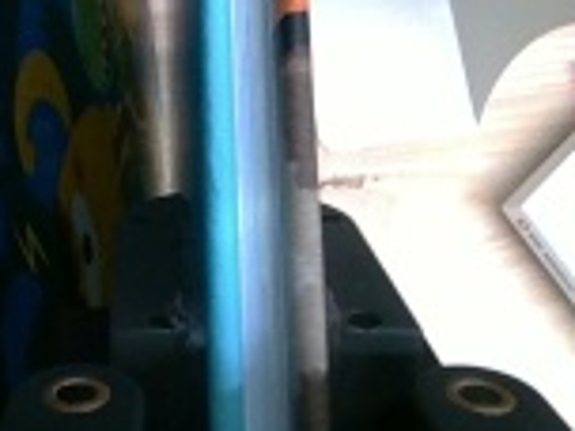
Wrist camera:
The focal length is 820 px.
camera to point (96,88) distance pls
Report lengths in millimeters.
224 millimetres
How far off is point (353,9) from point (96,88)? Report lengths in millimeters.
198 millimetres
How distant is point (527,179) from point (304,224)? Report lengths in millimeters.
363 millimetres
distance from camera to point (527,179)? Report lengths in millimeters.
423 millimetres
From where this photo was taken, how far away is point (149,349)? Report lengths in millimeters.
80 millimetres
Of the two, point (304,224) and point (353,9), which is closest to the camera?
point (304,224)
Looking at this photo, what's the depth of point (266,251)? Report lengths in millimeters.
78 millimetres
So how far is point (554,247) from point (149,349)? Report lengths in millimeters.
346 millimetres
